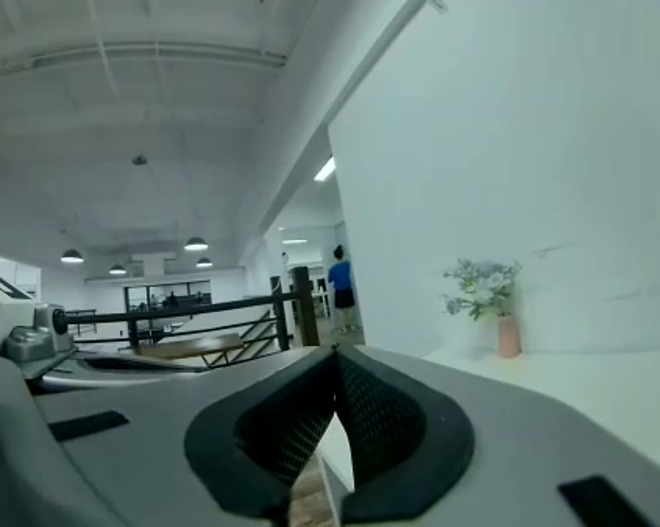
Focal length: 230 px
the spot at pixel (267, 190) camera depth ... 2937 millimeters.
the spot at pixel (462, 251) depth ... 735 millimeters.
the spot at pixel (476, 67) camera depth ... 524 millimeters.
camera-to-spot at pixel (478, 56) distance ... 505 millimeters.
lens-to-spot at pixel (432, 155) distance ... 773 millimeters.
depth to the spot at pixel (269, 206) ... 2982 millimeters.
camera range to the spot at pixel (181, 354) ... 1479 millimeters.
